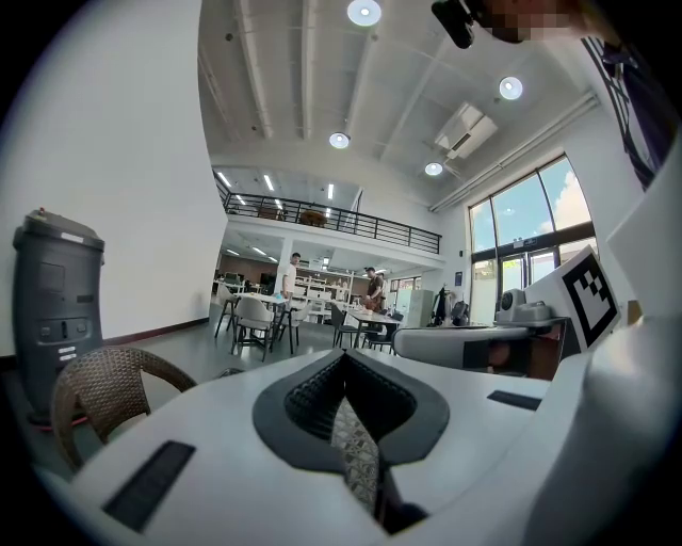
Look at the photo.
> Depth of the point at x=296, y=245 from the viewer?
4.64 meters
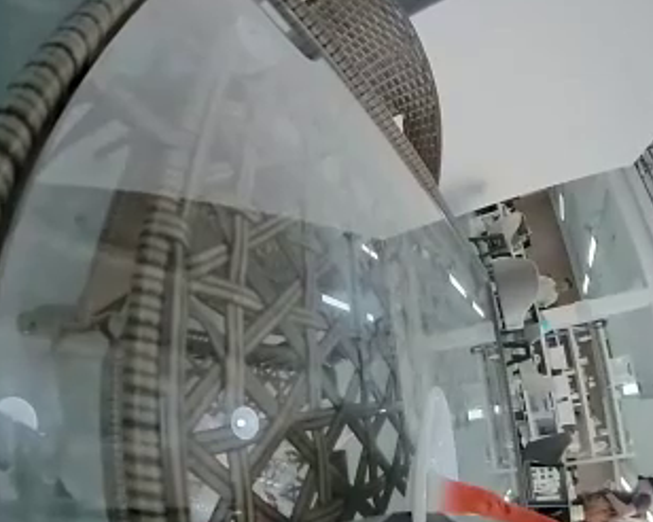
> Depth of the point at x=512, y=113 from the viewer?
1.90 meters
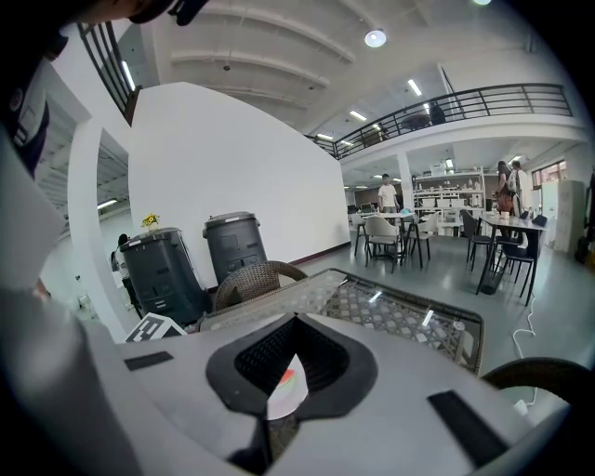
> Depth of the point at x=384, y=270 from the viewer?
1.68 meters
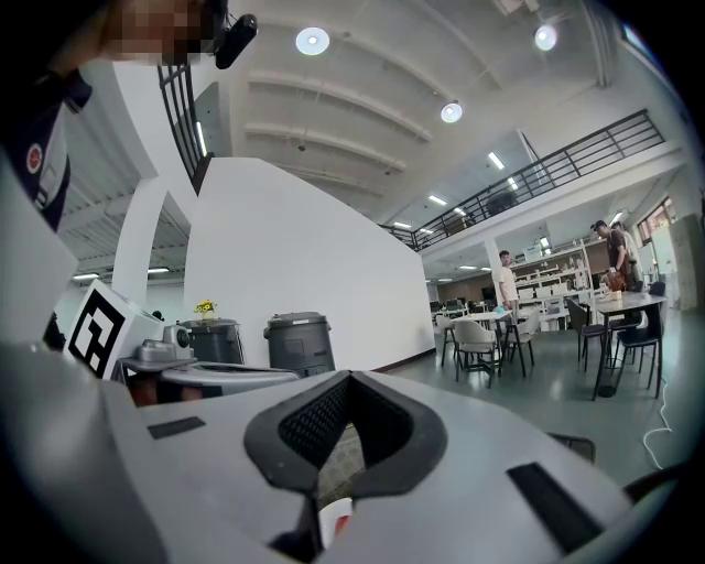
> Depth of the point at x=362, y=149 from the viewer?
4.01 meters
